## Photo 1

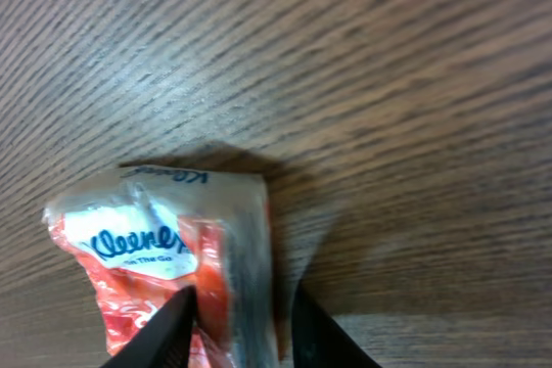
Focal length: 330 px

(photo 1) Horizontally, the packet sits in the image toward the left.
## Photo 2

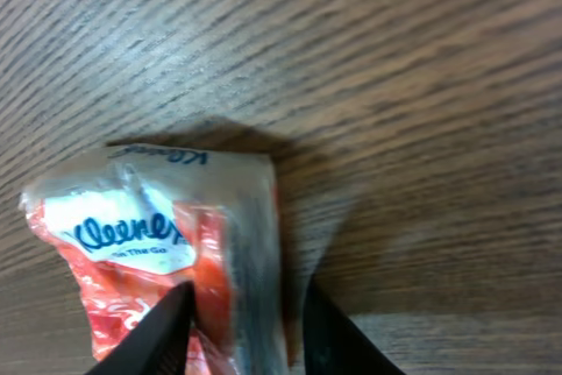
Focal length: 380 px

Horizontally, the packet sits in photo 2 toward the left.
